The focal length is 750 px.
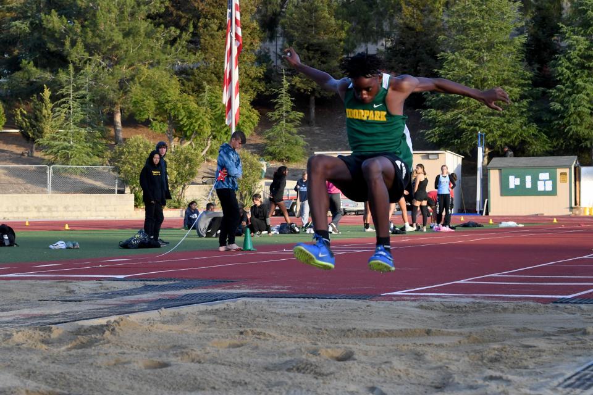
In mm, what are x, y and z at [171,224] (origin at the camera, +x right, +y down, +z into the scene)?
(-4586, 985, 27469)

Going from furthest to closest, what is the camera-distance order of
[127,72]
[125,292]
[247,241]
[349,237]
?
[127,72] → [349,237] → [247,241] → [125,292]

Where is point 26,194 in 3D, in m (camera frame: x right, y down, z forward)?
(-12.03, -0.15, 33.34)

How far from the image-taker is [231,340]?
421 centimetres

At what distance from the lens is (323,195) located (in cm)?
556

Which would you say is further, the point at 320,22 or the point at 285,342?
the point at 320,22

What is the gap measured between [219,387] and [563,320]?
2.75 m

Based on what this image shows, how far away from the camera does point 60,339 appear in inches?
171

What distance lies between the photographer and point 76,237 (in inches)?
729

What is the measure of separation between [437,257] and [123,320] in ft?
23.9

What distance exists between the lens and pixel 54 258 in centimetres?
1195

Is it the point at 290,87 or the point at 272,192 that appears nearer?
the point at 272,192

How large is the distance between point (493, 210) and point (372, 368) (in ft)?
117

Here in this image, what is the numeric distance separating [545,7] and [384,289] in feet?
184

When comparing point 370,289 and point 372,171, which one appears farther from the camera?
point 370,289

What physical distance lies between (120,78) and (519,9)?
3386 cm

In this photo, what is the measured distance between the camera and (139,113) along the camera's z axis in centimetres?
4956

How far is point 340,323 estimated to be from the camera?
4.95 metres

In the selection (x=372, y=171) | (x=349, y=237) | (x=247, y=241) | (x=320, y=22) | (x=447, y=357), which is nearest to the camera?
(x=447, y=357)

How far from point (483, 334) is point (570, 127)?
48259 millimetres

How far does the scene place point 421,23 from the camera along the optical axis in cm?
6131

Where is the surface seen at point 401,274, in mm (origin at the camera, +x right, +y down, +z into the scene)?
(1220, 898, 8680)

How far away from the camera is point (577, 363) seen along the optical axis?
3.49 m
